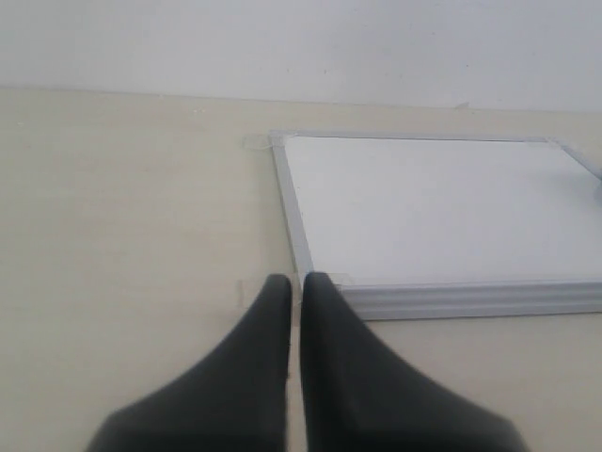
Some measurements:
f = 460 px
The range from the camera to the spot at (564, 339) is 34 centimeters.
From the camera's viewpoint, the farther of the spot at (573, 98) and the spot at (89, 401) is the spot at (573, 98).
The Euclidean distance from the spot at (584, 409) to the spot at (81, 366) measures 32 centimeters.
